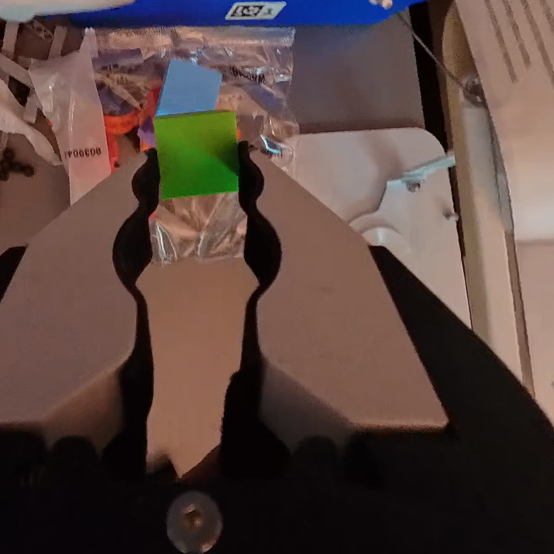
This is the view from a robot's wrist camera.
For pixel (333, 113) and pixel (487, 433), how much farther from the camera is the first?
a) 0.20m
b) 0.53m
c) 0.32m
c
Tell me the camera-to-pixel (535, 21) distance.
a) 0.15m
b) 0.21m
b
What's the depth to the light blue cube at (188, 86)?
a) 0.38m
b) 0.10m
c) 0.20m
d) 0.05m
c
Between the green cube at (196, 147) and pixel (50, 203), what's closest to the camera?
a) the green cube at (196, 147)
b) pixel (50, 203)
a
